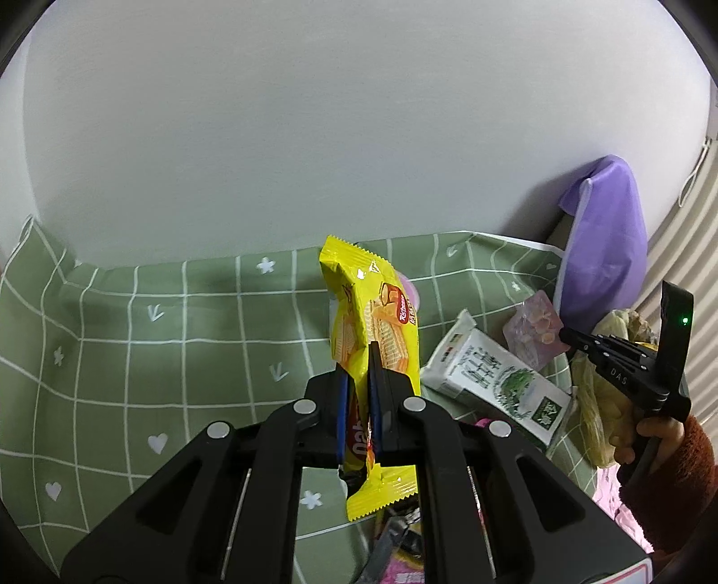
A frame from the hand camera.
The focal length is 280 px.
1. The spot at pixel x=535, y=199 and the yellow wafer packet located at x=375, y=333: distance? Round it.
Approximately 32cm.
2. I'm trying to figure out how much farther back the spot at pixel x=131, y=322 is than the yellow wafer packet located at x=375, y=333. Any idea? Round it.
Approximately 4cm.
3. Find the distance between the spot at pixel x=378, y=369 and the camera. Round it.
Approximately 10cm.
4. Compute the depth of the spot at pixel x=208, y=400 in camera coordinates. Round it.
Approximately 16cm.
